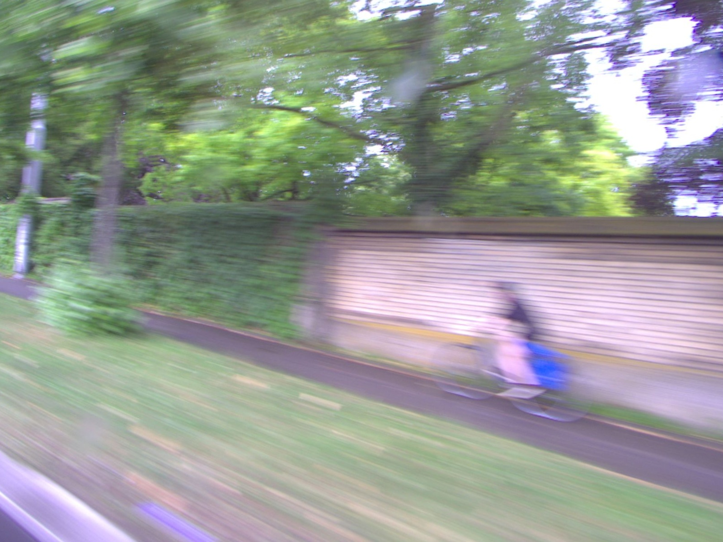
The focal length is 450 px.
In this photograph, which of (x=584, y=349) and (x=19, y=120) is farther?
(x=19, y=120)

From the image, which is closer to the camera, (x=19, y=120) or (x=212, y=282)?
(x=19, y=120)

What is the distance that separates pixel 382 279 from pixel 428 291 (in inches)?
35.4

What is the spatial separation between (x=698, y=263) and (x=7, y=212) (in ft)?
63.0

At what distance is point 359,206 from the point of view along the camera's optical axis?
23.6 m

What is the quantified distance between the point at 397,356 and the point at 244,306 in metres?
3.65

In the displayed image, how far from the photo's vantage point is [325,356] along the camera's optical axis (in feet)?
25.2

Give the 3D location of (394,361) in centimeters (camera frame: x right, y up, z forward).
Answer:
(55, -148, 752)

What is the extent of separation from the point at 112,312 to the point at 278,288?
345cm

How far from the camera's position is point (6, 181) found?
15318 mm

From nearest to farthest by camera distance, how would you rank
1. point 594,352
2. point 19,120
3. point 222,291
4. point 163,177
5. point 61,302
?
point 61,302 → point 594,352 → point 19,120 → point 222,291 → point 163,177

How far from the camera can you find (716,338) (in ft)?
18.4

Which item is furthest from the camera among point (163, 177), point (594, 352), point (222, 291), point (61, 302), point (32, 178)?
point (163, 177)

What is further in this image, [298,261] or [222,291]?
[222,291]

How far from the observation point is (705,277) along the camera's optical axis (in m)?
5.73

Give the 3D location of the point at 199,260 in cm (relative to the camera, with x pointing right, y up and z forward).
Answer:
(-374, 23, 1016)

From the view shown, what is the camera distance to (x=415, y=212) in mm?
9463

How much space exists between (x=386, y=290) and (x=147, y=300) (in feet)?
21.2

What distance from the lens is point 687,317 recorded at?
580cm

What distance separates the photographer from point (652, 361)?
5920mm

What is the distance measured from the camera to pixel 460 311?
7.18 metres

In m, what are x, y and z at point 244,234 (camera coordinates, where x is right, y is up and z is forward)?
(-2.53, 0.76, 9.54)

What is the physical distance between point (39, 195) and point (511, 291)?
18288mm
